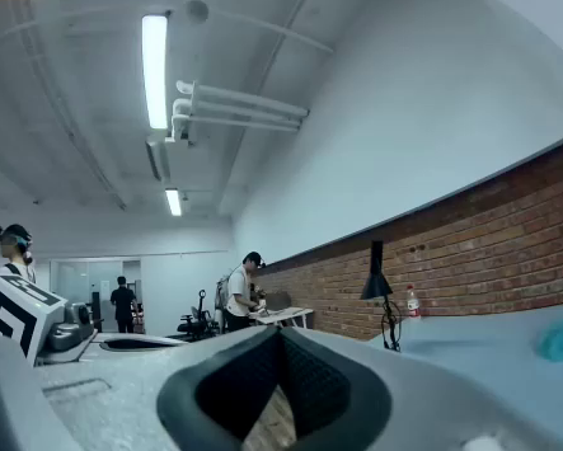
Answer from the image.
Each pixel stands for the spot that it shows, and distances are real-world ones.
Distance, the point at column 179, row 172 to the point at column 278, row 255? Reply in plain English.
The real-world distance between the point at column 179, row 172 and the point at column 278, row 255 is approximately 180.2 centimetres.
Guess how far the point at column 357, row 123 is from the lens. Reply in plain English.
In this image, the depth of the point at column 357, row 123 is roughly 130.1 centimetres.
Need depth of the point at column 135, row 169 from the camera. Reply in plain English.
The point at column 135, row 169 lies at roughly 298.2 centimetres from the camera.
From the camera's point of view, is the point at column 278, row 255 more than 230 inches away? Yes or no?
no
